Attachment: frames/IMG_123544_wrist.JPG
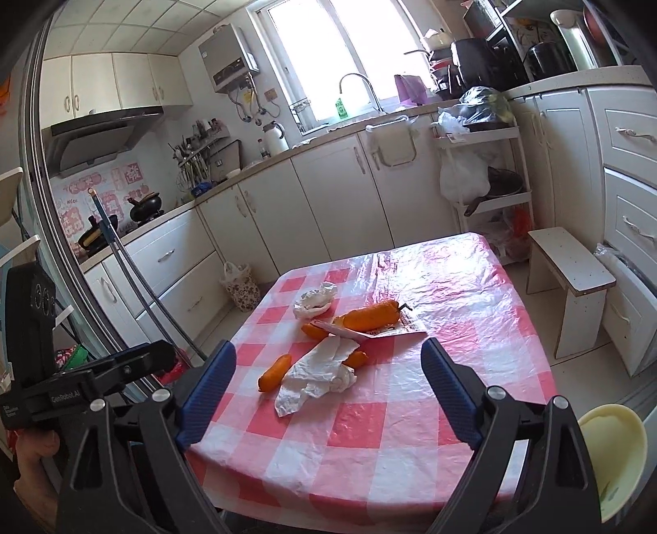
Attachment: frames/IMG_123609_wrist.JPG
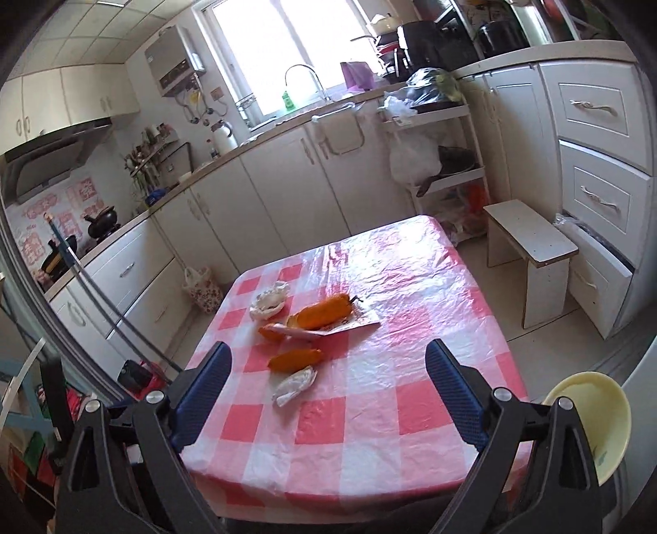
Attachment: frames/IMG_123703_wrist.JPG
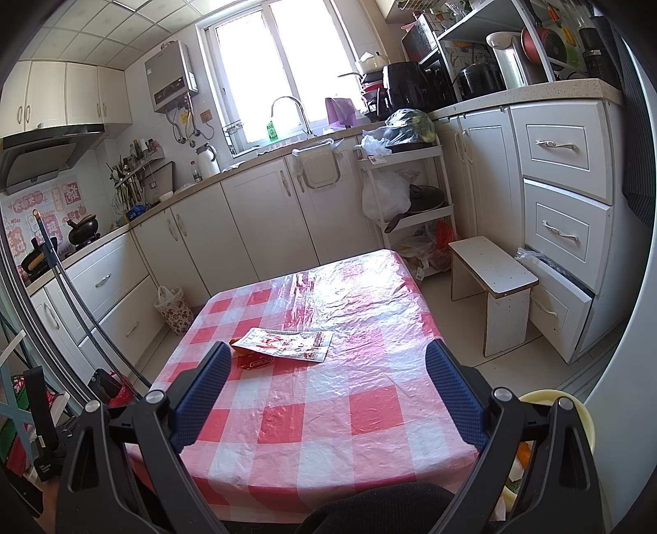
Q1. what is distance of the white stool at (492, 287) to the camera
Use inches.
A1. 23.3 in

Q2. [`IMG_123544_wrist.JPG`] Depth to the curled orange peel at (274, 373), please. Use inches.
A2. 12.5 in

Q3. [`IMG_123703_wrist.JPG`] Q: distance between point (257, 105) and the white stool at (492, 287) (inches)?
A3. 74.0 in

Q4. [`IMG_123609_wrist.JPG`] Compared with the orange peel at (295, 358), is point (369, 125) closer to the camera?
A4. Nope

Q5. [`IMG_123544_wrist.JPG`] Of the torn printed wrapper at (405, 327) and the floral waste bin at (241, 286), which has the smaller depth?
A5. The torn printed wrapper

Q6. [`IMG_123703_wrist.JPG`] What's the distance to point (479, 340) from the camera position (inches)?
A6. 29.4 in

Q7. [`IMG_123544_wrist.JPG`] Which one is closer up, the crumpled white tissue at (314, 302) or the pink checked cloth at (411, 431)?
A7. The pink checked cloth

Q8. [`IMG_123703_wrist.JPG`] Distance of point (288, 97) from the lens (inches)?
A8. 52.3 in

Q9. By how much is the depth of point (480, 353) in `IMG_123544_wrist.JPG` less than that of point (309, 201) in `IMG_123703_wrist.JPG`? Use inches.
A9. 39.2 in

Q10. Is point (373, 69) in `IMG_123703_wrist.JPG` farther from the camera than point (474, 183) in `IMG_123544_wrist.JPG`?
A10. Yep

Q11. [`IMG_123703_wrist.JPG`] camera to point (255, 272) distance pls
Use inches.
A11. 55.9 in

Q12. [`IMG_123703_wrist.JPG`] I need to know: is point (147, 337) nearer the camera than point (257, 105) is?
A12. Yep

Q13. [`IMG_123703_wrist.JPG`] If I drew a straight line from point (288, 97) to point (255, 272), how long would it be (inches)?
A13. 45.1 in

